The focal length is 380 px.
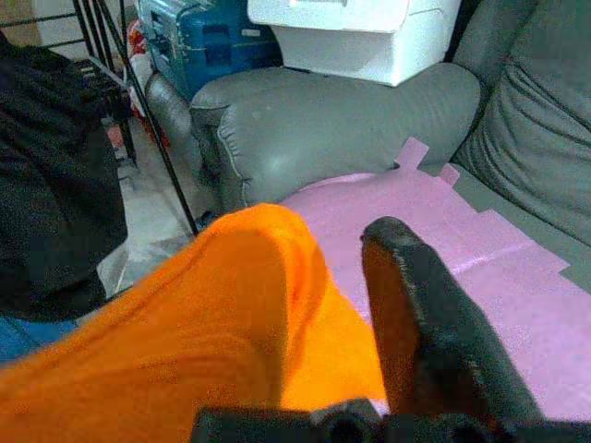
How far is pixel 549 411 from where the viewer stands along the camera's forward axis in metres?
0.389

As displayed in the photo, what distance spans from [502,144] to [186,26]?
0.701m

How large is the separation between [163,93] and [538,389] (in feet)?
3.508

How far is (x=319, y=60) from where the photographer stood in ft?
2.593

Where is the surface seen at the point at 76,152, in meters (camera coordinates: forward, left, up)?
(0.463, 0.271, 0.085)

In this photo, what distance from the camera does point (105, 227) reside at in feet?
1.639

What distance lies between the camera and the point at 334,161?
0.693 m

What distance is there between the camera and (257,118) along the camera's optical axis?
0.682 meters

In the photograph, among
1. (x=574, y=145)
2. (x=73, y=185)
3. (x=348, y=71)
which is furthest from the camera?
(x=348, y=71)

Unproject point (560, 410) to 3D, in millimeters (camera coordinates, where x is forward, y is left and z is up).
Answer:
(390, -276, -197)

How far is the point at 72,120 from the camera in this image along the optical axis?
46.8 centimetres

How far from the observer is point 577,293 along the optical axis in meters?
0.505

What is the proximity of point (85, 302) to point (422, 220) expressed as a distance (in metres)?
0.503

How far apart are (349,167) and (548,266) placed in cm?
35.5

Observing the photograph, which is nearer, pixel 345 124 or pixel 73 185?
pixel 73 185

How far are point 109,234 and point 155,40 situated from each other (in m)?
0.724

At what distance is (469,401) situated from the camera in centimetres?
6.4

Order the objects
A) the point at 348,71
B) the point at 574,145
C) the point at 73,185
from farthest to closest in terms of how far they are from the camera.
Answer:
the point at 348,71 > the point at 574,145 > the point at 73,185

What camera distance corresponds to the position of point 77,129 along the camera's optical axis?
470 millimetres

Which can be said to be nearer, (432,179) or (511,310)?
(511,310)

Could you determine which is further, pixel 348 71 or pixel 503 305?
pixel 348 71

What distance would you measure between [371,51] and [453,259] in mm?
428

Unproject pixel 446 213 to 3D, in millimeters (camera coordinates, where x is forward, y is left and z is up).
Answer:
(631, -256, 12)
